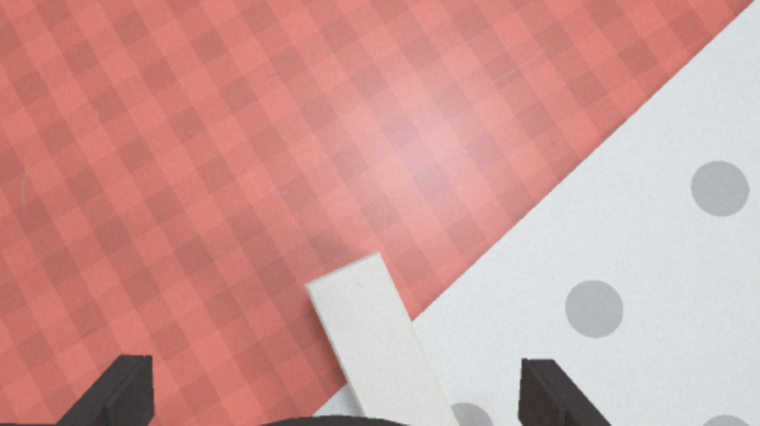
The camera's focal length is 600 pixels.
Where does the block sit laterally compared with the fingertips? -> 13 mm right.
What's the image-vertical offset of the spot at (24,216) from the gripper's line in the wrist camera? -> 26 mm up.
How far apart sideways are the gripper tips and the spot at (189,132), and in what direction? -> 53 mm left.
